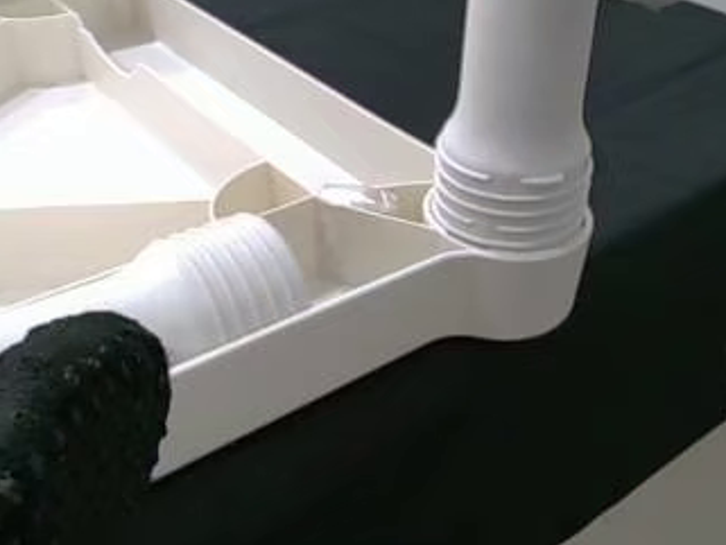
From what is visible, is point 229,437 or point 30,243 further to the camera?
point 30,243

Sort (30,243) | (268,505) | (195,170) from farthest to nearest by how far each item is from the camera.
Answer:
(195,170), (30,243), (268,505)

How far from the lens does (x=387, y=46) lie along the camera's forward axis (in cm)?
49.4

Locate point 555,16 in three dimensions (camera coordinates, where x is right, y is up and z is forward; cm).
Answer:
(5.4, 7.1, 25.9)

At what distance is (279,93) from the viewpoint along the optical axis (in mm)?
396

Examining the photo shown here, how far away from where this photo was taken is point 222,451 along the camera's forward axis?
0.256 metres

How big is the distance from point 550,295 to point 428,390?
51 millimetres

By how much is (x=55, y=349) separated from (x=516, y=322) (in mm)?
223

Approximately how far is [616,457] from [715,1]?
0.328 m

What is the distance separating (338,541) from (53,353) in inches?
7.58

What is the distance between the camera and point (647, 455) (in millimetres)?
359

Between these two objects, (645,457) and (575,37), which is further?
(645,457)

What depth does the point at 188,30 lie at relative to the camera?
45.0 centimetres

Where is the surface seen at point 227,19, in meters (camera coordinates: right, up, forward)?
(-0.075, 0.140, 0.518)

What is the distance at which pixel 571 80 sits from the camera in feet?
0.890

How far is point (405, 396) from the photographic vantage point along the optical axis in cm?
27.9

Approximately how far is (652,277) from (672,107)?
0.438 ft

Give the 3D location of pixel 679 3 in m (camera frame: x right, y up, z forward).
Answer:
(0.190, 0.160, 0.551)

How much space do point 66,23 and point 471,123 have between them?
25.0 centimetres

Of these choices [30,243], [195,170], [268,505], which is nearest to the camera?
[268,505]

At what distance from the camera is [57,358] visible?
0.276 feet

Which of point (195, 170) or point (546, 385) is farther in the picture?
point (195, 170)

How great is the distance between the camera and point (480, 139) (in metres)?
0.275
